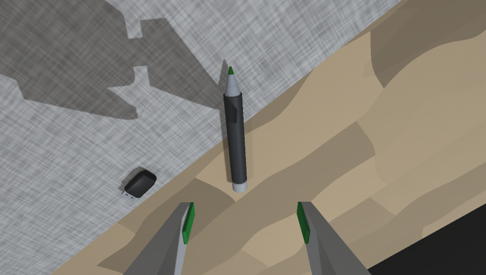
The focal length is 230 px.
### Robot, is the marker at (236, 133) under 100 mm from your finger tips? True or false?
true

